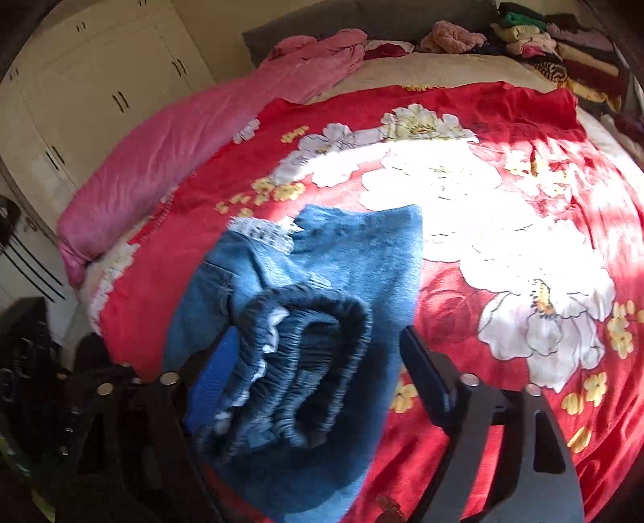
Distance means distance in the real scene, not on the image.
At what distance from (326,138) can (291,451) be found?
0.388m

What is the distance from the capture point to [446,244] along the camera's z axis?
0.170 metres

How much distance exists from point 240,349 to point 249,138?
598mm

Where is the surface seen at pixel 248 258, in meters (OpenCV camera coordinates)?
(-0.051, -0.005, 0.175)

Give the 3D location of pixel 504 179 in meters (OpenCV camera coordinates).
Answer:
(0.201, -0.093, 0.200)

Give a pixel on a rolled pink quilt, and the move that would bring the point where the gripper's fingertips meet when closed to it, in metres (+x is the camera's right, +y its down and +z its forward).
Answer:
[169, 160], offset (-0.369, -0.293, 0.358)

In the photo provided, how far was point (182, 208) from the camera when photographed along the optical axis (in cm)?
42.6

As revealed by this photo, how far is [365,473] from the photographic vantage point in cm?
10.0

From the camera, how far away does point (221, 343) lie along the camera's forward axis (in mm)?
93

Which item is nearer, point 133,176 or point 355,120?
point 355,120

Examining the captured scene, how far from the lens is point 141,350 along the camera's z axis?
0.764 ft

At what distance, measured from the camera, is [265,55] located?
156.0cm

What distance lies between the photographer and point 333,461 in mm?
108

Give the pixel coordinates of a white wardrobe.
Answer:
(81,100)

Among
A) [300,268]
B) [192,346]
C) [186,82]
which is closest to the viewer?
[192,346]

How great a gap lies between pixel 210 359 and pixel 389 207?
193mm

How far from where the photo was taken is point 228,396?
10.3 centimetres

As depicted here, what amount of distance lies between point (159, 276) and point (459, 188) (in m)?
0.383

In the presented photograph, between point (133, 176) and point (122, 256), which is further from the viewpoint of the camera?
point (133, 176)

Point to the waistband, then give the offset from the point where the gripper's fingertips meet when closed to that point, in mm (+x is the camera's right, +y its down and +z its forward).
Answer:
(305,362), offset (-8, 15, -6)
